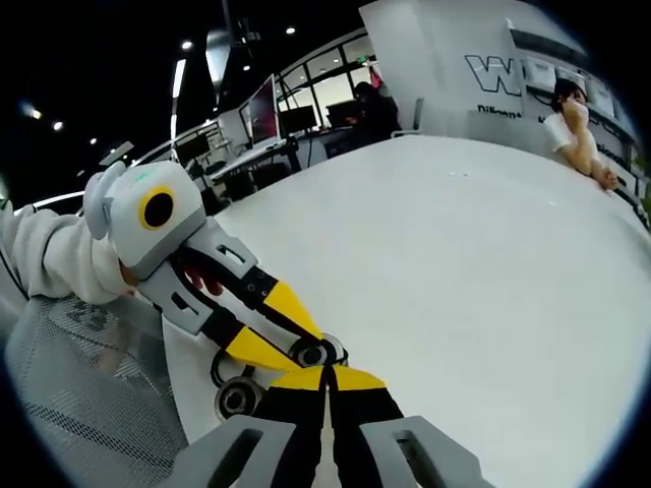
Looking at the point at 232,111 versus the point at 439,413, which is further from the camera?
the point at 232,111

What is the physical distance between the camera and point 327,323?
17.5 centimetres

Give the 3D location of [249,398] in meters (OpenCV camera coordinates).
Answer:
(-0.052, 0.094, 0.116)

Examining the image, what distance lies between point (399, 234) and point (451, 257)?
72 millimetres

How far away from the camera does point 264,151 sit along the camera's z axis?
57.2 centimetres

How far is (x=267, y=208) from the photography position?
42.8 centimetres

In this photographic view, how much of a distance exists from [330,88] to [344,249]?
3.757 m

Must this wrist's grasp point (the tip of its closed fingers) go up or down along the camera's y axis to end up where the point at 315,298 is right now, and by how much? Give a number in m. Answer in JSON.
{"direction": "up", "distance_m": 0.024}

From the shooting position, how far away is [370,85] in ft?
5.408

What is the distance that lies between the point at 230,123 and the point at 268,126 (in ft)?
15.147

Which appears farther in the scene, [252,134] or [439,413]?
[252,134]

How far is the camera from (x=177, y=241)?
0.131 m

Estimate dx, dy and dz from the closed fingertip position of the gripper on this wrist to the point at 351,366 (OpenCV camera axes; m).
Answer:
(0.013, 0.015, 0.014)

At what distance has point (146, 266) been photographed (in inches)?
4.25

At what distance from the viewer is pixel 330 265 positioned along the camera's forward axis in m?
0.235

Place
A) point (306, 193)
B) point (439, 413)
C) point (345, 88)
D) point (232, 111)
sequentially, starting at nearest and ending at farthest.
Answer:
point (439, 413), point (306, 193), point (345, 88), point (232, 111)

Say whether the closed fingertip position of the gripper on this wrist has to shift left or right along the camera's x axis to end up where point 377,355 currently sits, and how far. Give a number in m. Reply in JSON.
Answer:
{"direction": "right", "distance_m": 0.032}

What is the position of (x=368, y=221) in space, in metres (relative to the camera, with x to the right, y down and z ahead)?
(0.056, -0.052, 0.289)

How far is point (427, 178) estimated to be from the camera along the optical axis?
0.374 metres

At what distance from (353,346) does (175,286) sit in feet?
0.450

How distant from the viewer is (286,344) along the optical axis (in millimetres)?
167

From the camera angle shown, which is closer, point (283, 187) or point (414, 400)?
point (414, 400)

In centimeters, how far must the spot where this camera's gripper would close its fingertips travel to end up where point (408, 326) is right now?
6.5

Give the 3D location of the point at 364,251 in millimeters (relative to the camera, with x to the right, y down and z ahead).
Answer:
(41, -8, 239)

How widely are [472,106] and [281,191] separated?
2.068 meters

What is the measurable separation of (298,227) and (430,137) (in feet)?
2.620

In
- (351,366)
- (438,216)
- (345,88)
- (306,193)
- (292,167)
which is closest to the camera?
(351,366)
